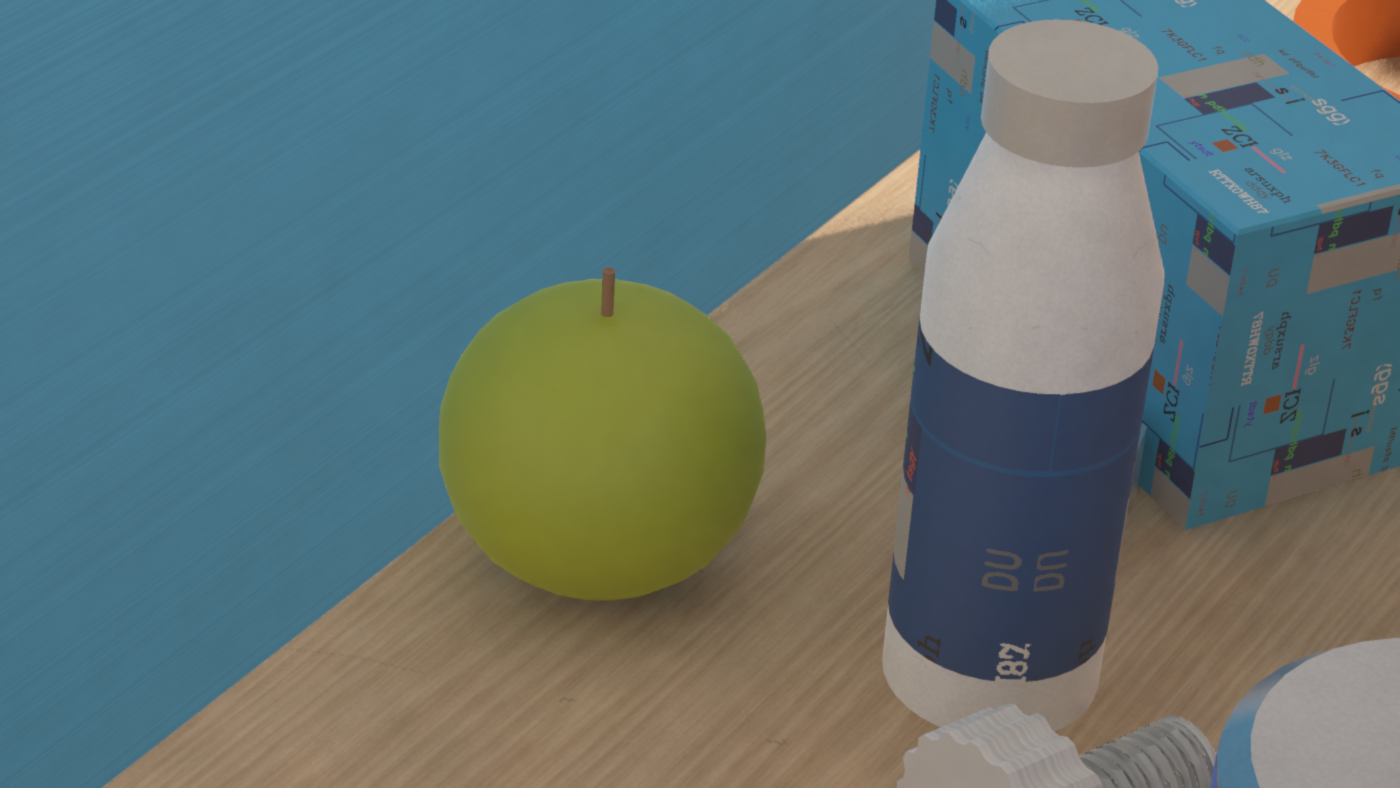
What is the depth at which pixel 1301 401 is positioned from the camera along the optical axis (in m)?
0.66

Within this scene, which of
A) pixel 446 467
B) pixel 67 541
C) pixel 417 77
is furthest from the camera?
pixel 417 77

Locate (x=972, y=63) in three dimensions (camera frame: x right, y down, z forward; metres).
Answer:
(0.062, -0.075, 0.698)

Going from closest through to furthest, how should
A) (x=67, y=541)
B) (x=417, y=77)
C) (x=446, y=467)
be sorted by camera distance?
(x=446, y=467)
(x=67, y=541)
(x=417, y=77)

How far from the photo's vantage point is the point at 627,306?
2.014 ft

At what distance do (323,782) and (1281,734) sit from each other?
0.22m

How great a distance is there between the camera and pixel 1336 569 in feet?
2.15

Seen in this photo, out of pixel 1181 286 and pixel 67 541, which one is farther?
pixel 67 541

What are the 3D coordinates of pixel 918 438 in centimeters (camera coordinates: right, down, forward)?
(4.1, 0.8, 58.2)

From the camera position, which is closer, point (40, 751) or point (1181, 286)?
point (1181, 286)

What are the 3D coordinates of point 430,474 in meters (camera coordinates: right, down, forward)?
(-0.114, 0.034, 1.301)

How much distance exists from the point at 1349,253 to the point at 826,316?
0.448ft

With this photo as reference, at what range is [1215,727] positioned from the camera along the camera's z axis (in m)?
0.61

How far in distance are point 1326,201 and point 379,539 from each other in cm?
71.1

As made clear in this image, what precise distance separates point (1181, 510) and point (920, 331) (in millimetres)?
115

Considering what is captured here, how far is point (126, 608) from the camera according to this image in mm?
1148

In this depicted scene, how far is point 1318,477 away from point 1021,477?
0.13 m

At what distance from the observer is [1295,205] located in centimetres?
62.9

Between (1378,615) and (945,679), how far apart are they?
0.10 meters

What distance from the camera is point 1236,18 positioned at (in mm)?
695

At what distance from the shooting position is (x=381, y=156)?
3.877ft

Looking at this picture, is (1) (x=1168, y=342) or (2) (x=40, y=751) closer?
(1) (x=1168, y=342)

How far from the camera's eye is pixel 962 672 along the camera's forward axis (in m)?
0.60
